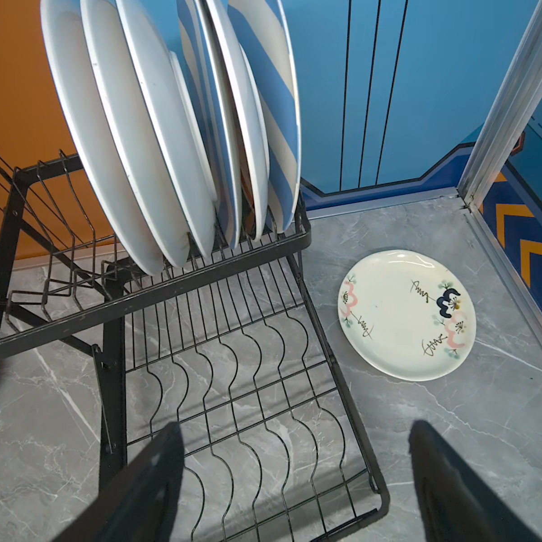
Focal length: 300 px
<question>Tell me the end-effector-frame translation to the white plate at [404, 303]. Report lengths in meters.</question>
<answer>right 0.173, down 0.180 and forward 0.334</answer>
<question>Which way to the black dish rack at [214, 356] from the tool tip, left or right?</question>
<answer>left</answer>
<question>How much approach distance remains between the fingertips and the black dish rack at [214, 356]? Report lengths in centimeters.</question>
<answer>29.0</answer>
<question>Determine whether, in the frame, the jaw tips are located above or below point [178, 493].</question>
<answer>above</answer>
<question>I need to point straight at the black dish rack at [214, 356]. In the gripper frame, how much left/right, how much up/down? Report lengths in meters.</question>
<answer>left 0.119 and down 0.237</answer>
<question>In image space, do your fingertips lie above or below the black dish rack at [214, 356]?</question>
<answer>below</answer>
